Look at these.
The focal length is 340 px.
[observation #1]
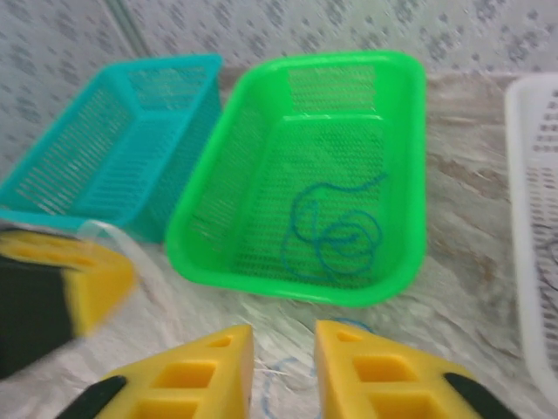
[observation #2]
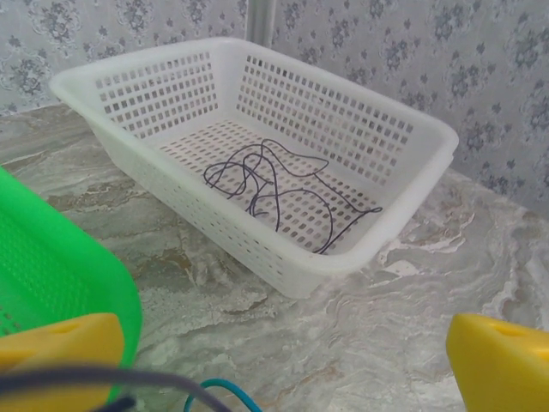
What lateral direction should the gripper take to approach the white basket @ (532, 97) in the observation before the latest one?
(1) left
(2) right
(2)
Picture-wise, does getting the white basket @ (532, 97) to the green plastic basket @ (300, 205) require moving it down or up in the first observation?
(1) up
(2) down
(2)
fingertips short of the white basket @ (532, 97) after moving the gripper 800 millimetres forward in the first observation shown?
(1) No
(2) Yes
(1)
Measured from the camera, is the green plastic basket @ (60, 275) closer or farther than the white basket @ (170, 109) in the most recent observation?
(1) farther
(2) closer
(2)
